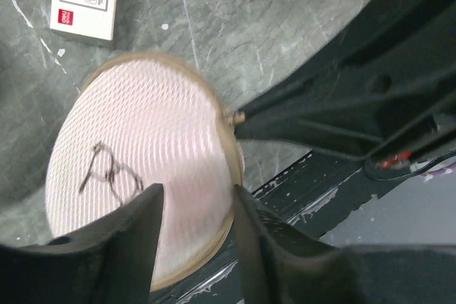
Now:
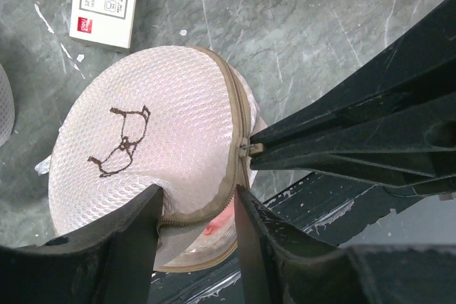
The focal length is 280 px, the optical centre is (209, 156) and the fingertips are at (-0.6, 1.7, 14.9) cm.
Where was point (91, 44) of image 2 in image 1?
[72, 37]
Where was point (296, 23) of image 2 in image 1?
[273, 17]
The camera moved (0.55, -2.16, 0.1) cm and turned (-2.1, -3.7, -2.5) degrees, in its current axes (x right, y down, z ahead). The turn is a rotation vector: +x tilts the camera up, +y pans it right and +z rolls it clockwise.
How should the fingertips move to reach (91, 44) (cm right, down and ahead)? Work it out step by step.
In image 1: (72, 37)
Lens distortion: small
Without the rotation = (72, 37) rotated by (2.1, 3.7, 2.5) degrees = (97, 23)
Shift in y = 23 - 44 = -21 px
Pixels from centre = 23 - 156 = -133 px
Depth = (focal length · move down - pixels from centre · move ahead) / shift = (280 · (-2.16) - (-133) · 0.1) / (-21) = (-604.8 - (-13.3)) / (-21) = -591.5 / (-21) = 28.2 cm
Right of the camera ≈ -12.1 cm
Down from the camera ≈ -11.4 cm
From the fingertips = (right, down, depth) - fingertips = (-12.1, -11.4, 28.2) - (-0.6, 1.7, 14.9) = (-11.5, -13.1, 13.3) cm
Would the fingertips close on that exact spot? no
